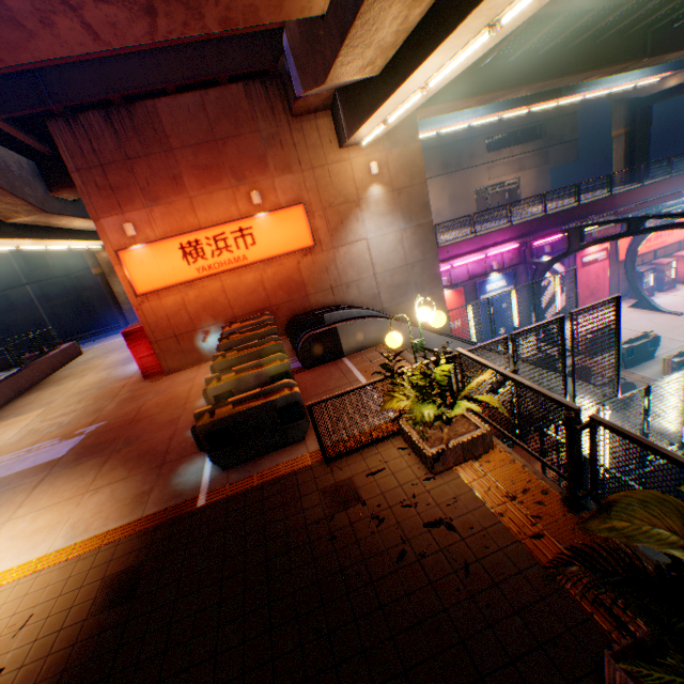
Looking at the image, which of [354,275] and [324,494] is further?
[354,275]

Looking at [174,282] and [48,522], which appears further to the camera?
[174,282]

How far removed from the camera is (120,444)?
8688 mm

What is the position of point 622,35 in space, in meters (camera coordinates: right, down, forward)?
(14.77, -16.12, 18.00)

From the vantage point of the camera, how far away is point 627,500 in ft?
6.27

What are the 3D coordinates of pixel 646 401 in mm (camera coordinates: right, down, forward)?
(7043, 1374, 7922)

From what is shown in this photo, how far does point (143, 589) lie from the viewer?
4512 mm

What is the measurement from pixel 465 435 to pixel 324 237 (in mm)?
10435

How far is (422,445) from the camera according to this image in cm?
506

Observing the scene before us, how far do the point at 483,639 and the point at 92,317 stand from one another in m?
43.4

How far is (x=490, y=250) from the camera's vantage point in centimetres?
2011

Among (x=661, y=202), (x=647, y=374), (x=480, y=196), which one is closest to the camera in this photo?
(x=647, y=374)

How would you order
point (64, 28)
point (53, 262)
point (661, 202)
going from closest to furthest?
point (64, 28)
point (661, 202)
point (53, 262)

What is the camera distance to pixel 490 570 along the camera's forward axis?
364 cm

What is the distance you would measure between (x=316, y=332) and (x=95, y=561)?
6.63 metres

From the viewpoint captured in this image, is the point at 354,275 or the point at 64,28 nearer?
the point at 64,28

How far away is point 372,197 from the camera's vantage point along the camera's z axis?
13594 mm

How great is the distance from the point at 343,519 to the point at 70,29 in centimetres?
868

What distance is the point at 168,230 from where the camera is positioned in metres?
12.1

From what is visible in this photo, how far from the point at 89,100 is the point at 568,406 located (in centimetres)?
1497

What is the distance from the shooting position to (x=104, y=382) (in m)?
14.6

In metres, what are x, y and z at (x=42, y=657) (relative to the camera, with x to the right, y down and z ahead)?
(-3.50, 3.69, 4.00)

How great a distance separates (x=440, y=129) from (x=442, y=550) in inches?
1024
